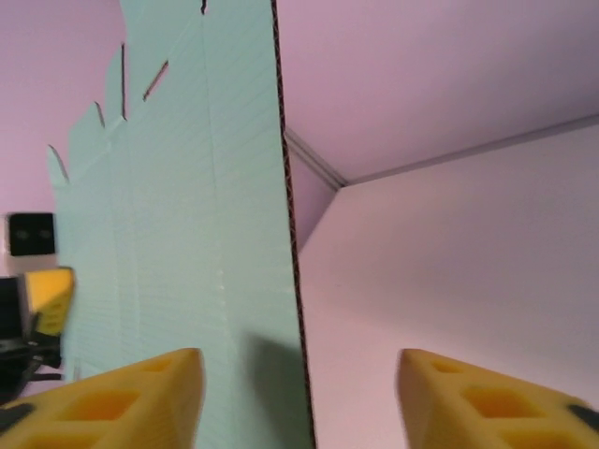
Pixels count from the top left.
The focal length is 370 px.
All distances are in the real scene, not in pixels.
[request] Kindly provide the distance between the point at (156, 121) and the point at (113, 413). Tell me briefly.
[reply] It comes to 0.131 m.
[request] Kindly provide the distance between the point at (403, 163) and the point at (370, 76). Tell me briefly.
[reply] It comes to 0.231 m.
[request] Kindly provide the distance between the point at (84, 370) and the point at (317, 363). Tell me briefly.
[reply] It comes to 0.387 m.
[request] Assess if the point at (370, 76) is at a larger distance from the camera than the point at (263, 332).
[reply] Yes
